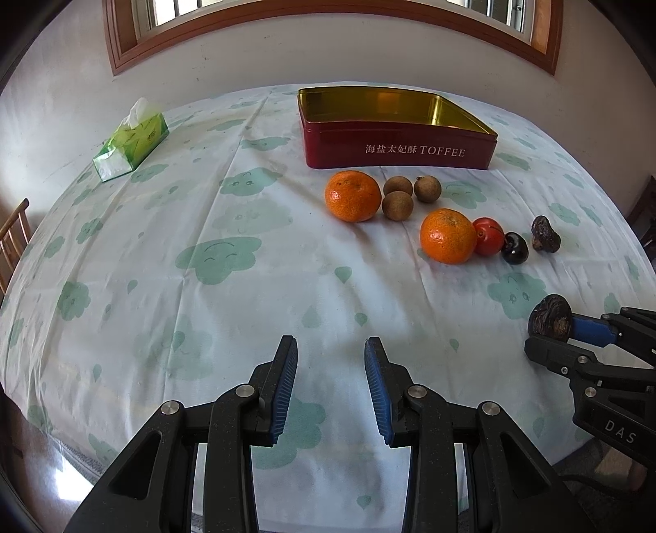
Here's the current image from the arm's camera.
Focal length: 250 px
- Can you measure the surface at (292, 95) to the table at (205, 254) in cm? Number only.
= 44.7
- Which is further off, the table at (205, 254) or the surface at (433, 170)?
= surface at (433, 170)
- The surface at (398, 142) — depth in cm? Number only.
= 22.3
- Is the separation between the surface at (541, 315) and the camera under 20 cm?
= yes
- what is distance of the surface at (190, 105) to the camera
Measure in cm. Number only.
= 47.0
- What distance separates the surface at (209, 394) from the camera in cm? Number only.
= 12.0
